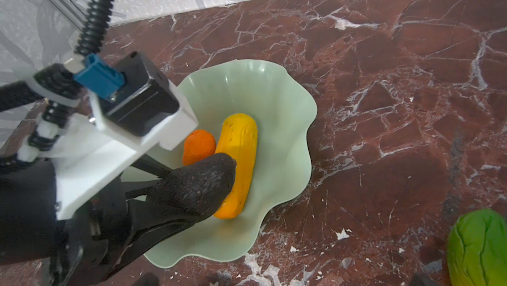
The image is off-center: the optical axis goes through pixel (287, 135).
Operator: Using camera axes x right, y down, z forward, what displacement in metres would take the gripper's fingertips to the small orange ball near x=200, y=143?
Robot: (-0.096, -0.048, 0.207)
